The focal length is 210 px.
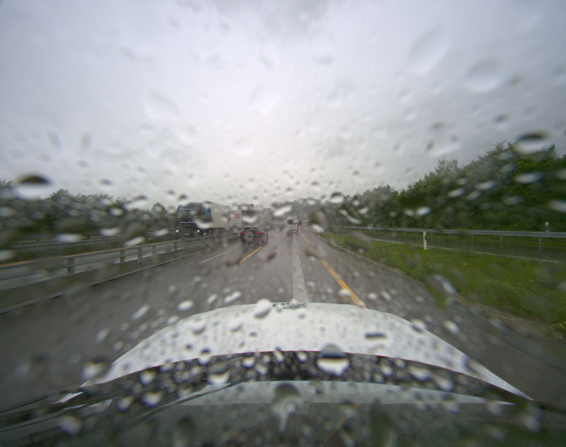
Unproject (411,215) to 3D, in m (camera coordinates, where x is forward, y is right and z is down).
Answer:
(28.61, 16.78, -0.89)

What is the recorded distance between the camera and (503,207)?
17.7 metres

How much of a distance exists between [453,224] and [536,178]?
8.23 metres

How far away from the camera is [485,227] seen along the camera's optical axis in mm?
19155

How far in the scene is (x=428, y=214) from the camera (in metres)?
25.2

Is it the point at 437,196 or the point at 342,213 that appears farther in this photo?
the point at 342,213

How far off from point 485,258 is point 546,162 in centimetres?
1386

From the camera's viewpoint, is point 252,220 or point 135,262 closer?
point 135,262

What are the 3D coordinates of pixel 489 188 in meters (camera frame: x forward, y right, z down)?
(19.31, 18.44, -3.04)

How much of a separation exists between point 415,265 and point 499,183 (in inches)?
759

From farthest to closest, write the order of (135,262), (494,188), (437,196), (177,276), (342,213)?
(342,213), (437,196), (494,188), (177,276), (135,262)

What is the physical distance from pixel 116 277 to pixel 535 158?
2620cm

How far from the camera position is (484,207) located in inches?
792

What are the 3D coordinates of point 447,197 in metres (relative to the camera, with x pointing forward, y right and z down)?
(22.57, 17.08, -2.62)

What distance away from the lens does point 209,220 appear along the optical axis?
22.6 m

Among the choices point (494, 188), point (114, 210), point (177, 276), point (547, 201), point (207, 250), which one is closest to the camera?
point (177, 276)

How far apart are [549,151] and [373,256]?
17.1 metres

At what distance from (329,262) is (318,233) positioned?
20859mm

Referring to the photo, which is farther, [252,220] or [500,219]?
[500,219]

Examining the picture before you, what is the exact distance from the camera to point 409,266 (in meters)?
6.71

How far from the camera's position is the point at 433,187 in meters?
24.3

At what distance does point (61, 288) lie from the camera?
4.81 m

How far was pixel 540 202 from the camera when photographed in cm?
1546
